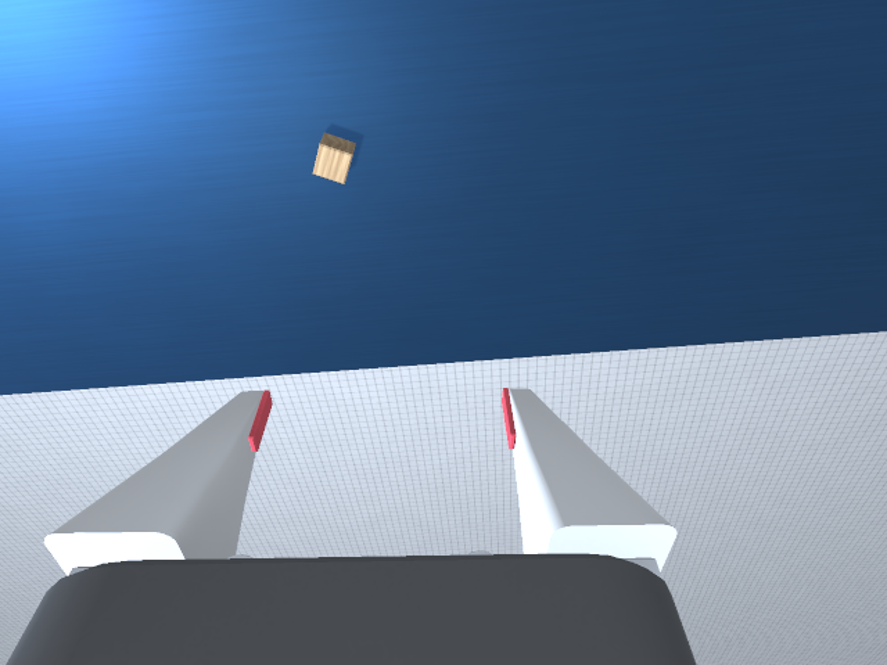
The depth at pixel (782, 75) is 28.5 cm.
The forward offset of the cube from the gripper's fingertips along the tool axis is 19.0 cm.
The lateral correction needed for the cube is to the left.
Horizontally, pixel (728, 320) is offset from the gripper to the right.
From the lens, pixel (728, 320) is about 38.6 cm away.
Seen from the wrist camera, pixel (553, 270) is offset from the fingertips by 8.8 cm to the right.
Along where the gripper points, the separation between its tips and pixel (553, 270) is 21.0 cm.
